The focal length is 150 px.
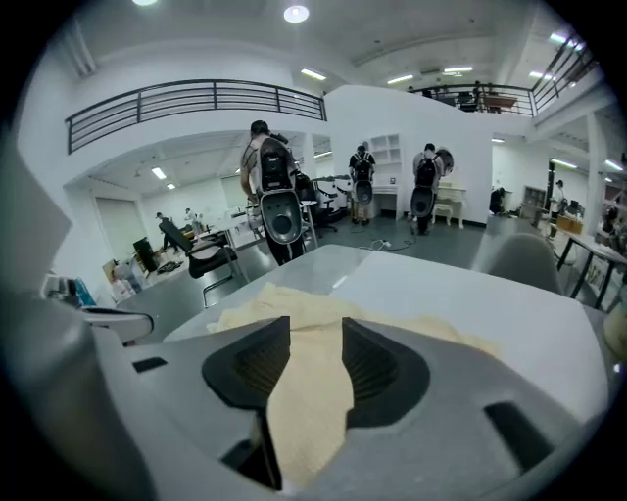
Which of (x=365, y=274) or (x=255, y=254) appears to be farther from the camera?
(x=255, y=254)

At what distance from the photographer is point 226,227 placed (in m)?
1.286

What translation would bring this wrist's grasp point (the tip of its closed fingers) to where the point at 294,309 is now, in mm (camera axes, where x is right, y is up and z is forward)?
(-34, -82, 184)

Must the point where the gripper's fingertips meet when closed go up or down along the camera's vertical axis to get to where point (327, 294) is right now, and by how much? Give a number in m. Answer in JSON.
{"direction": "down", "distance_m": 0.066}

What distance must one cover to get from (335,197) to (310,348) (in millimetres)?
3522

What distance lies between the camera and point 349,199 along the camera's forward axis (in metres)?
3.711

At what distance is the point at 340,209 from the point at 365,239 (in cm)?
144.2

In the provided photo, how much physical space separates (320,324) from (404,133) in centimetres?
396.6

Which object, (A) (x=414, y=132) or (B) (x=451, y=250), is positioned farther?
(A) (x=414, y=132)

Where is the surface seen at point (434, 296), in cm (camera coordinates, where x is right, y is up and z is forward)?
(26.8, -11.7, 26.7)

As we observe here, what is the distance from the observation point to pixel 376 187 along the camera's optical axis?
10.373ft

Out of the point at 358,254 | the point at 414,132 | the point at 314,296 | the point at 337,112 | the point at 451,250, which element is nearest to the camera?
the point at 314,296

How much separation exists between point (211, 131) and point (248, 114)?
3.018 feet

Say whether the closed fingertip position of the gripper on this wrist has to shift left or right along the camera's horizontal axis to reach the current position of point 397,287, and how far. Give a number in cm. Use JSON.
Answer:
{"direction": "right", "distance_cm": 20.7}

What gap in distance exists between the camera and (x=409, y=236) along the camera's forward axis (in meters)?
2.265

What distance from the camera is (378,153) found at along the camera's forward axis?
10.034 ft

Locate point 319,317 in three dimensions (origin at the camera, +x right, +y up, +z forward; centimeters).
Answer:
(1.1, -14.1, 26.9)

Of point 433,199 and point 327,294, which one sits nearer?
point 327,294

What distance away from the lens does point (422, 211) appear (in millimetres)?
2014

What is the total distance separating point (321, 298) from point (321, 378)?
6.53 inches

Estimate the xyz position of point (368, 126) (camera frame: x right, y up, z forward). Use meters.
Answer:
(1.346, 2.914, 2.952)

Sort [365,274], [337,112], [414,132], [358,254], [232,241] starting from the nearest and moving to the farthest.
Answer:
[365,274] < [358,254] < [232,241] < [414,132] < [337,112]

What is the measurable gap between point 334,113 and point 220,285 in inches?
197.52

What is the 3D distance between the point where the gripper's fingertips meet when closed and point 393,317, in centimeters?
23.2

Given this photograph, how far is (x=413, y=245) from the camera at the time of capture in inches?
77.80

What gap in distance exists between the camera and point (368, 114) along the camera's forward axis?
9.222ft

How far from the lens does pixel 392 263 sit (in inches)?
16.17
